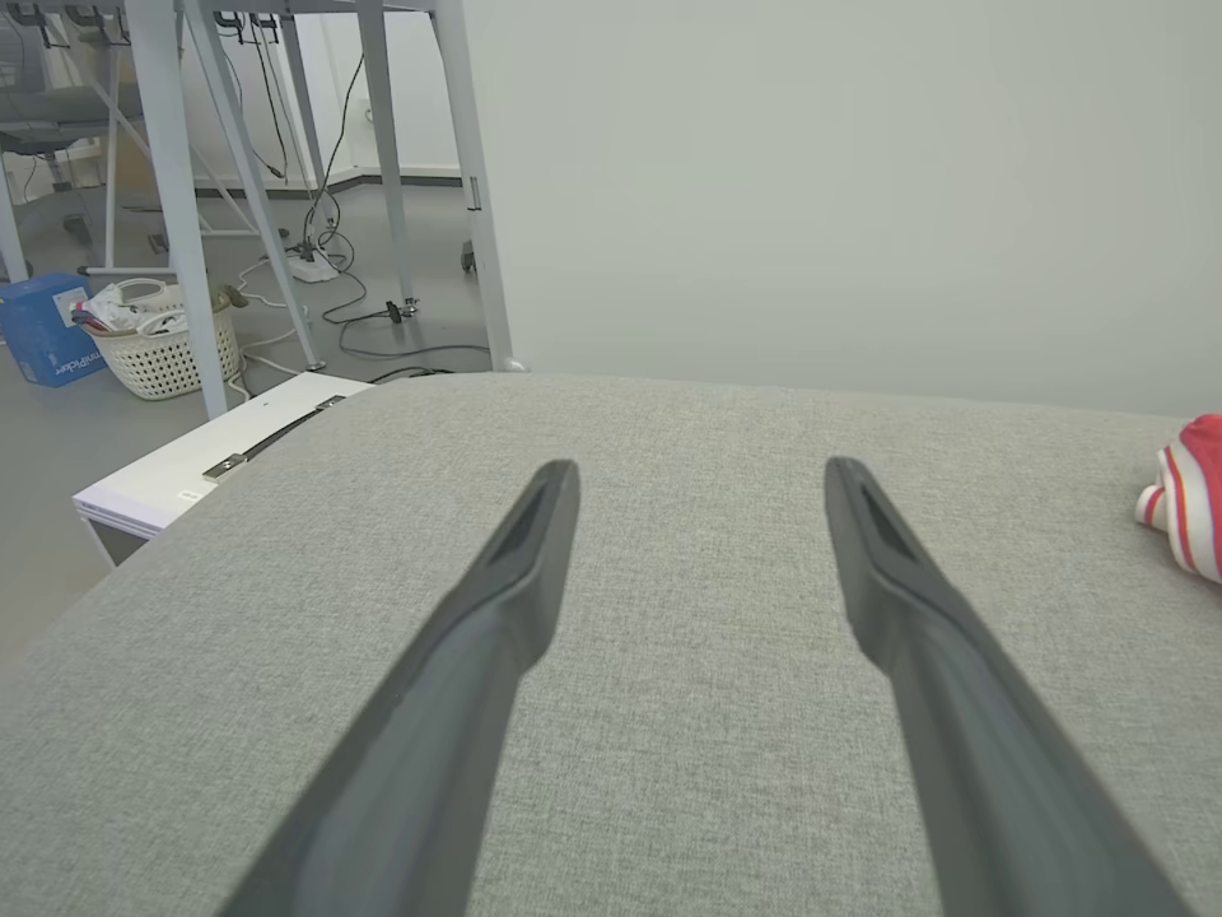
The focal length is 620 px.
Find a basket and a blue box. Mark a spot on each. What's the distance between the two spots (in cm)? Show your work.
Basket: pixel (147, 358), depth ≈ 111.4 cm
Blue box: pixel (50, 345), depth ≈ 116.7 cm
Gap in the image plane ≈ 25.6 cm
Depth gap = 116.7 − 111.4 = 5.3 cm
Straight-line distance = √(gap in the image plane² + depth gap²) = √(25.6² + 5.3²) = 26.1 cm
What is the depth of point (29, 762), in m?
0.211
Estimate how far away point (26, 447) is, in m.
1.036
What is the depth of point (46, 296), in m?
1.139
